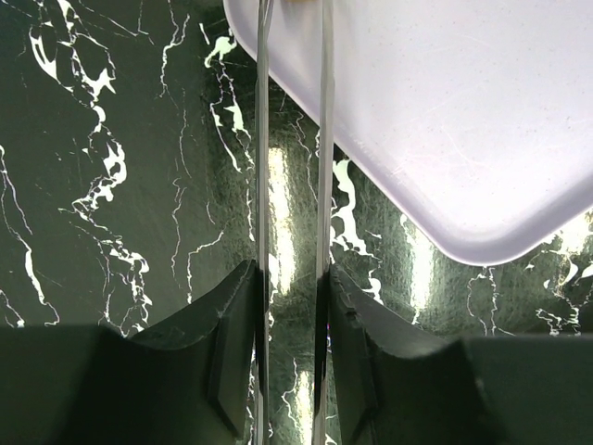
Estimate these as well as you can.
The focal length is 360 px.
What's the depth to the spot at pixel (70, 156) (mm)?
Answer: approximately 242 millimeters
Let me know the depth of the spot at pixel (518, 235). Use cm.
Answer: approximately 20.6 centimeters
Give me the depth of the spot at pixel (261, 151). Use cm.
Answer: approximately 21.8 centimeters
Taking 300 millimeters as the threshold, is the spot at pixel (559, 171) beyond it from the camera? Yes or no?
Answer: no
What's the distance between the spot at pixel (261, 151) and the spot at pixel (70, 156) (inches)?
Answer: approximately 5.3 inches
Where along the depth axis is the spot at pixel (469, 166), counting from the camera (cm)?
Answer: approximately 20.0 centimeters
